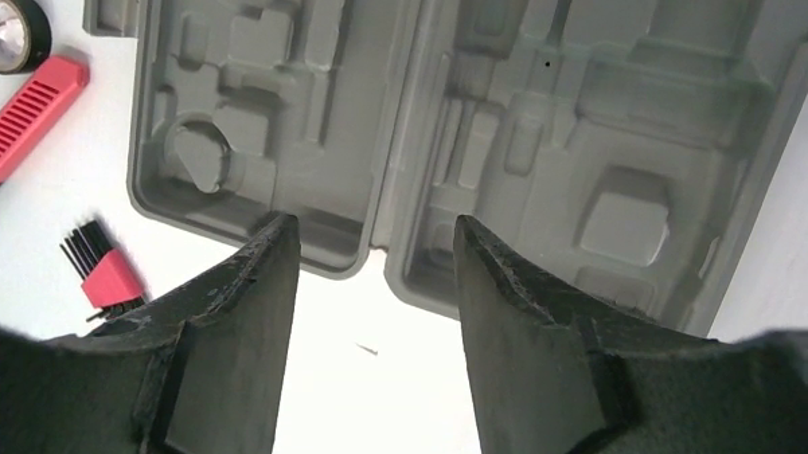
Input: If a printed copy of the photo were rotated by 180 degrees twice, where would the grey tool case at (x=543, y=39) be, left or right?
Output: right
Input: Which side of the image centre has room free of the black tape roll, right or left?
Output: right
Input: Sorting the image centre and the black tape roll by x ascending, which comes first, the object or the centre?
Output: the object
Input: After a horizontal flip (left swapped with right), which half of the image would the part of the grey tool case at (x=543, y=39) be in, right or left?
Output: left
